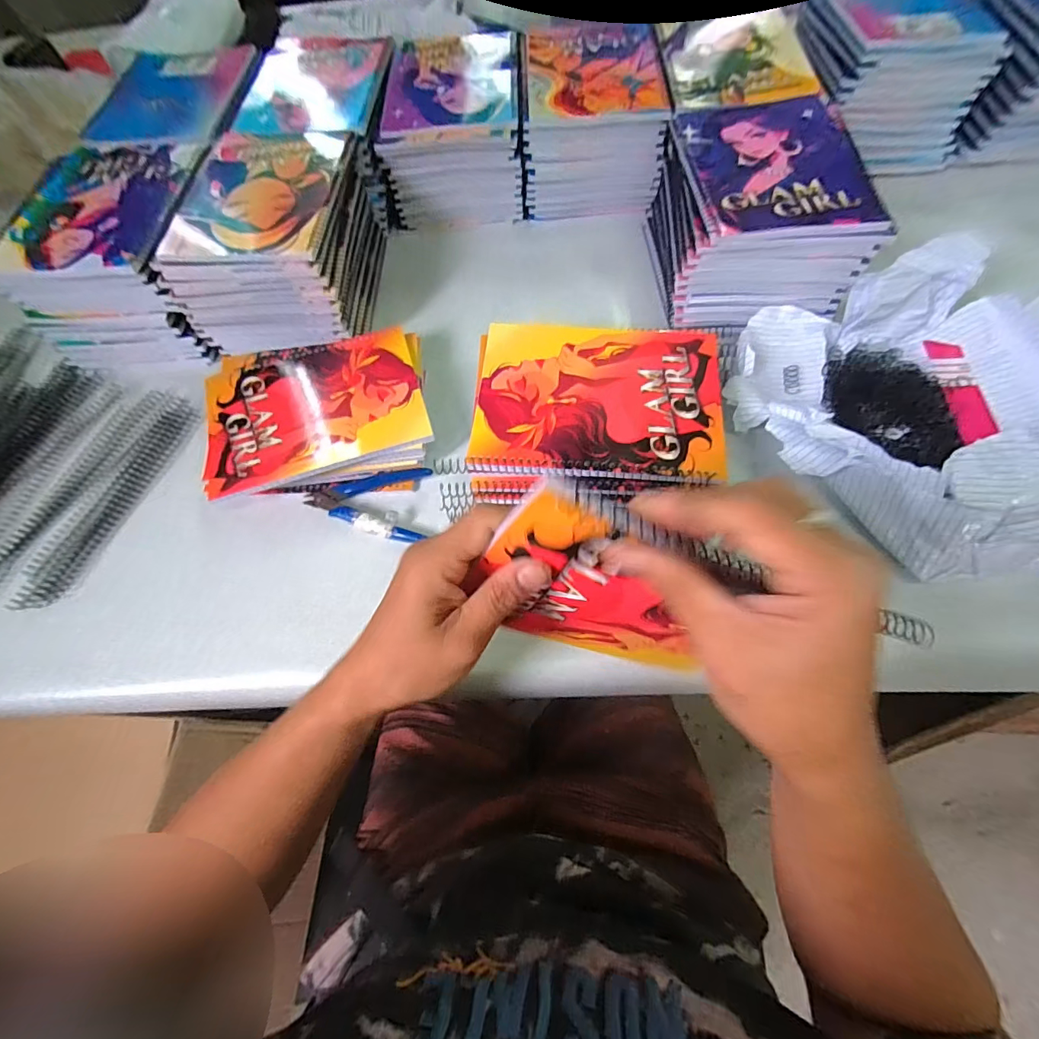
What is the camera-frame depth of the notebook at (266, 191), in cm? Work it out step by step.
Opposite edges: (156, 261), (353, 142)
Physical size parallel to the image plane ≈ 22.7 cm
Size in the image = √((353 - 156)² + (261 - 142)²) = 230 px
Focal length ≈ 470 px
Distance = focal length × physical size / size in the image = 470 × 22.7 / 230 = 46.4 cm
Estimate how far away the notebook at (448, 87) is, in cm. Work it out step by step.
Opposite edges: (386, 87), (518, 87)
Physical size parallel to the image plane ≈ 14.9 cm
Size in the image = 518 - 386 = 132 px
Distance = focal length × physical size / size in the image = 470 × 14.9 / 132 = 53.1 cm
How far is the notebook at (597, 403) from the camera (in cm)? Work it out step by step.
Opposite edges: (475, 399), (722, 406)
Physical size parallel to the image plane ≈ 20.2 cm
Size in the image = √((722 - 475)² + (406 - 399)²) = 247 px
Distance = focal length × physical size / size in the image = 470 × 20.2 / 247 = 38.4 cm
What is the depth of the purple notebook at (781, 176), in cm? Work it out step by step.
Opposite edges: (674, 117), (891, 231)
Physical size parallel to the image plane ≈ 22.5 cm
Size in the image = √((891 - 674)² + (231 - 117)²) = 245 px
Distance = focal length × physical size / size in the image = 470 × 22.5 / 245 = 43.2 cm
